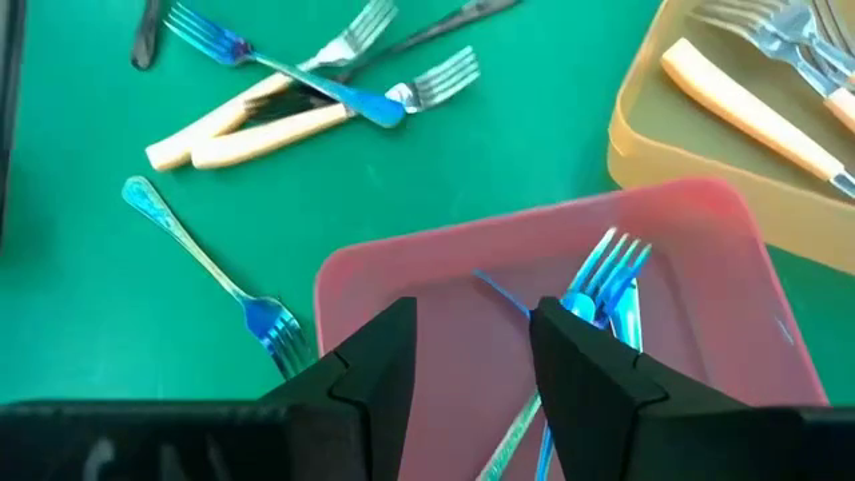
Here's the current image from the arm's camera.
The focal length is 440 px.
axial distance tip to the cream-handled fork at (167,152): 20.5 centimetres
lateral and vertical end effector move to the cream-handled fork at (167,152): left by 19.5 centimetres and up by 0.9 centimetres
TCP delta to the blue-teal fork at (221,44): left by 17.4 centimetres, up by 8.2 centimetres and forward by 26.7 centimetres
alignment offset from the gripper axis to the pink tray at (723,334): right by 13.3 centimetres and down by 6.2 centimetres
remaining stroke from the gripper tips to the pink tray at (723,334): 8.8 centimetres
